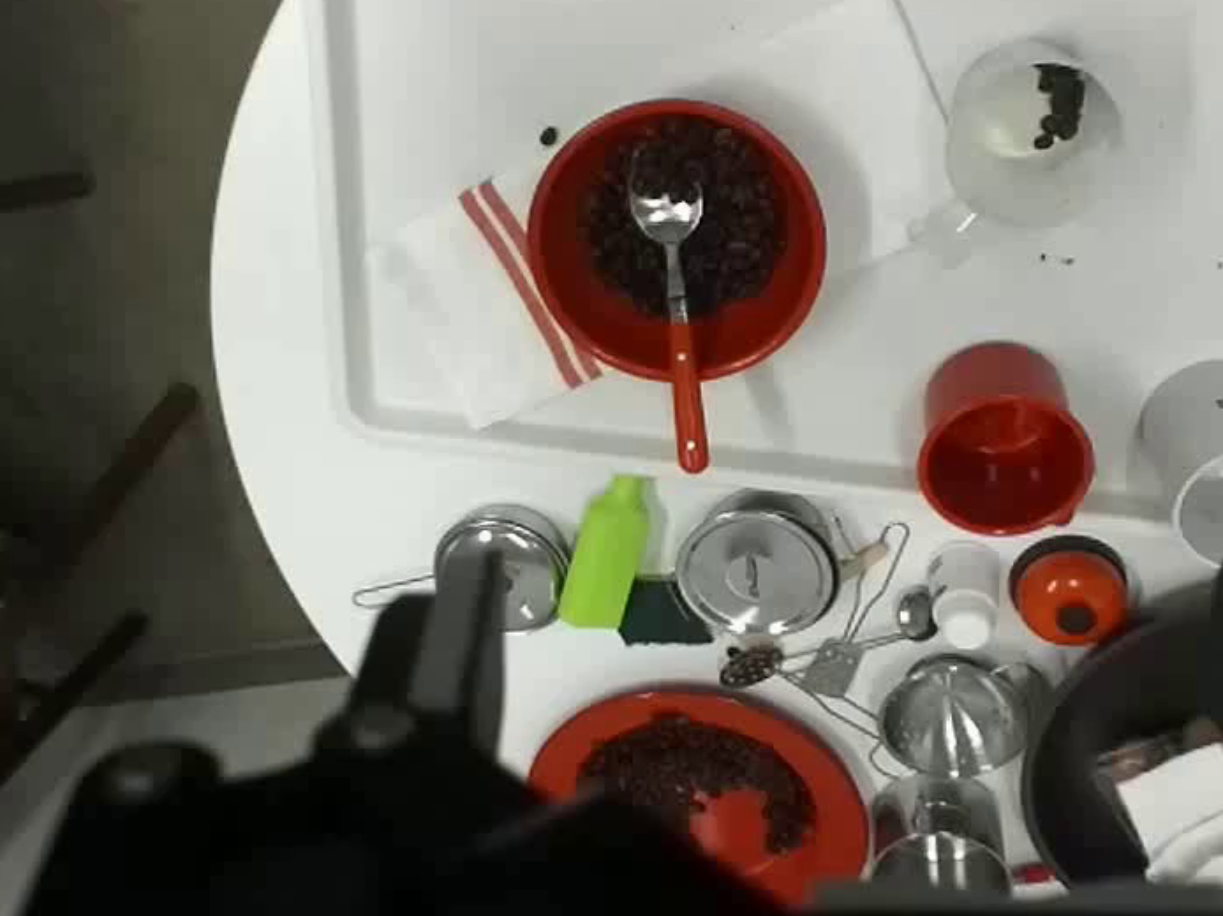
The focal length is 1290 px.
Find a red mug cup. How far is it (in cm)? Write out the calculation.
Position in the image: (1007, 464)
Endpoints: (1005, 342), (1005, 534)
Size in the image = 534 − 342 = 192 px
Real size ≈ 11.2 cm
Depth = focal length × real size ÷ size in the image = 1290 × 11.2 ÷ 192 = 75.2 cm
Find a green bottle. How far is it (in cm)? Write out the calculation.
Position in the image: (615, 525)
Endpoints: (589, 625), (628, 475)
Size in the image = √((628 − 589)² + (625 − 475)²) = 155 px
Real size ≈ 10.6 cm
Depth = focal length × real size ÷ size in the image = 1290 × 10.6 ÷ 155 = 88.2 cm
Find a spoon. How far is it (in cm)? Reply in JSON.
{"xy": [663, 203], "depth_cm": 74.1}
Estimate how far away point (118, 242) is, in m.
1.78
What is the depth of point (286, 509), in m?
0.94
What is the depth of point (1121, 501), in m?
0.80
